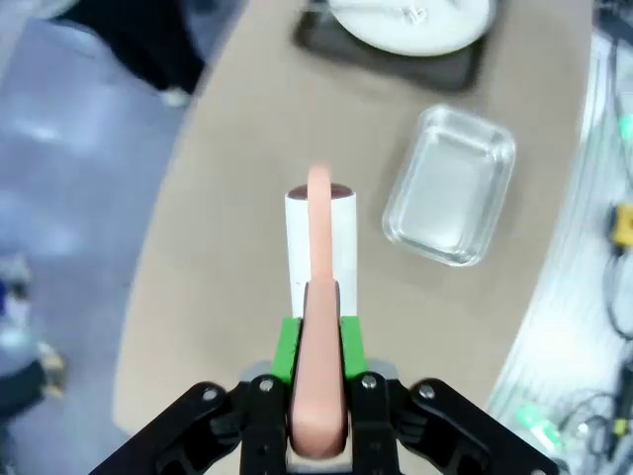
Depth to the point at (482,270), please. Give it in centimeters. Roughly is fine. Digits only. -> 46
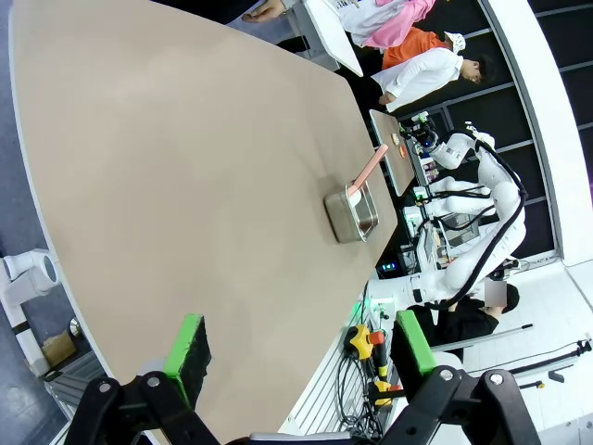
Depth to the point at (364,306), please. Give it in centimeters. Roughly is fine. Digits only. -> 113
